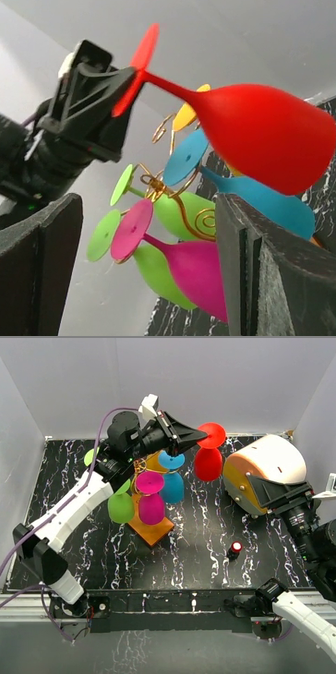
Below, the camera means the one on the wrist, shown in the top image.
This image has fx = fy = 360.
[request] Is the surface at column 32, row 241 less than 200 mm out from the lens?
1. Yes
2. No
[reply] 1
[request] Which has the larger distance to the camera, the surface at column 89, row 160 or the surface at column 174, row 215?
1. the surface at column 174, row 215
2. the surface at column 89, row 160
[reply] 1
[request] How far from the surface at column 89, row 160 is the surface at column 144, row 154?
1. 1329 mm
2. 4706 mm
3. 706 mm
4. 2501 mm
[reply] 3
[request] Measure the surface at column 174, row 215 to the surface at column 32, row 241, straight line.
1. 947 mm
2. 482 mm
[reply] 2
